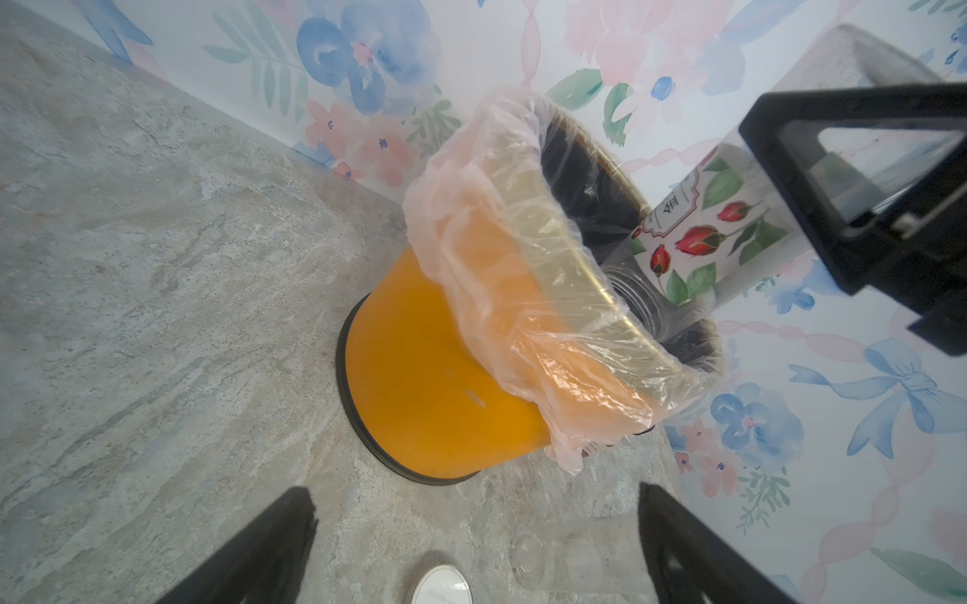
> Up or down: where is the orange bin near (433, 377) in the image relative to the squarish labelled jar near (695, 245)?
down
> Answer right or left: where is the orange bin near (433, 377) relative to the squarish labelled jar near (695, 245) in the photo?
left
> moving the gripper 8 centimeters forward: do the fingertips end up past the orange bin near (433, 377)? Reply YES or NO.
NO
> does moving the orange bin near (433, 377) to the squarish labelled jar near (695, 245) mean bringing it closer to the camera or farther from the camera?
closer
